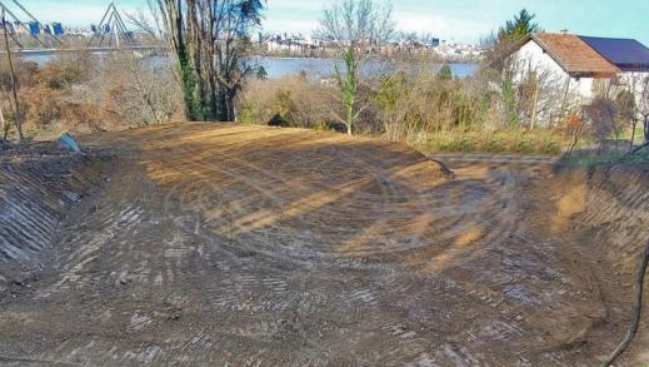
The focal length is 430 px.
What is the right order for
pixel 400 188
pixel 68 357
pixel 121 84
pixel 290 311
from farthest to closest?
pixel 121 84 > pixel 400 188 > pixel 290 311 > pixel 68 357

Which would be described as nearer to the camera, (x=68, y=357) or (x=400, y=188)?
(x=68, y=357)

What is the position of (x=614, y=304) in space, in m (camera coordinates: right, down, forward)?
(3.62, 1.51, 5.09)

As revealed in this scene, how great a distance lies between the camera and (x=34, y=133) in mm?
14953

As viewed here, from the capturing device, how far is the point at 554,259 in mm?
6302

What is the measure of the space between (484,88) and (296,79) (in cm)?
813

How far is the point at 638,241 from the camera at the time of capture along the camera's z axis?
20.9 feet

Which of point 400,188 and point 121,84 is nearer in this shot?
point 400,188

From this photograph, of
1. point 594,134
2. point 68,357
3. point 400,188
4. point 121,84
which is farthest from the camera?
point 121,84

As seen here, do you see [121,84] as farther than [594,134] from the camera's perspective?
Yes

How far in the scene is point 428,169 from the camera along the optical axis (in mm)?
10905

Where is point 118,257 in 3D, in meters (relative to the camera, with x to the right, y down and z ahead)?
(-2.86, 1.05, 6.09)

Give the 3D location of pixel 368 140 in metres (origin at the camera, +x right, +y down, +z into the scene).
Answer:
(1.31, -1.20, 12.66)

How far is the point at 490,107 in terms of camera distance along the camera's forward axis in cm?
1685

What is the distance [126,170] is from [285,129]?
5651 mm

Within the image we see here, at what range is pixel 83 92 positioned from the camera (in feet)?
71.3

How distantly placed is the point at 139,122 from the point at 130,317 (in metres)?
16.7

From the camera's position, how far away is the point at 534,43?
21796 millimetres

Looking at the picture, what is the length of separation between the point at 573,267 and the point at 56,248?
7.54m

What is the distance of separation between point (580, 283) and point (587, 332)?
1270 millimetres

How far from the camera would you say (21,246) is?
613 centimetres

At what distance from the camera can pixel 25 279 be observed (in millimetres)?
5481

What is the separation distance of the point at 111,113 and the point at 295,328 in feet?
61.5
